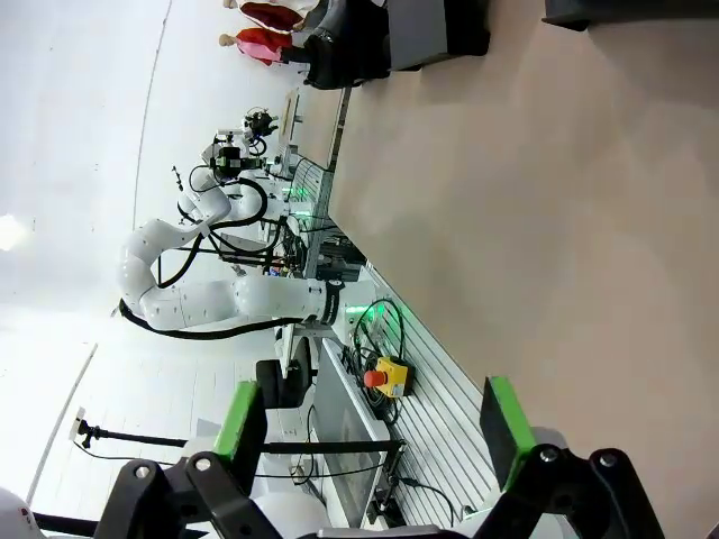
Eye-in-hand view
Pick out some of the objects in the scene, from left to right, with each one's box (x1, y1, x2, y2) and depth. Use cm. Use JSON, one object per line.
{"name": "black office chair", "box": [256, 337, 317, 409], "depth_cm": 284.6}
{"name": "black office chair", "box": [303, 0, 390, 90], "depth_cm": 79.9}

